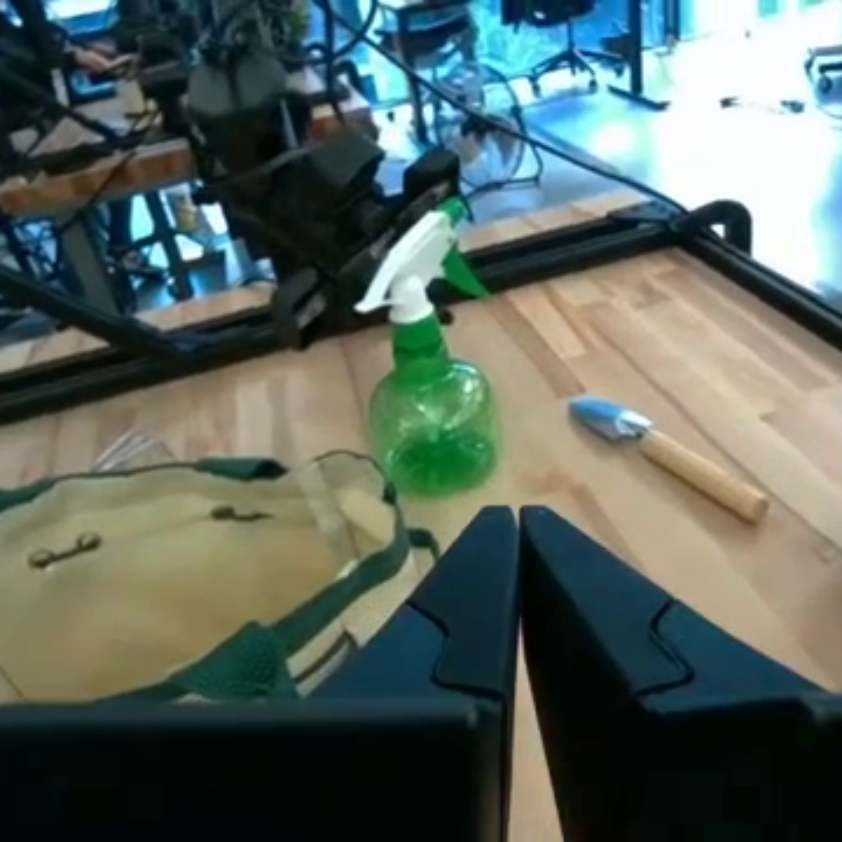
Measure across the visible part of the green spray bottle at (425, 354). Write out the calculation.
Physical span ≈ 17.0 cm
Edges: (413, 226), (440, 494)
Apparent span = sqrt((440 - 413)^2 + (494 - 226)^2) = 269 px
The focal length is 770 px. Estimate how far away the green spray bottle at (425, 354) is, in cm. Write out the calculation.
Depth = focal length * physical span / apparent span = 770 * 17.0 / 269 = 48.7 cm
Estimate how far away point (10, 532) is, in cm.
30.2
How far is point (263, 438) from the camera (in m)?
0.594
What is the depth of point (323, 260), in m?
0.506
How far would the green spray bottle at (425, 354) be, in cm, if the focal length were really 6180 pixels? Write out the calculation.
Depth = focal length * physical span / apparent span = 6180 * 17.0 / 269 = 390.6 cm
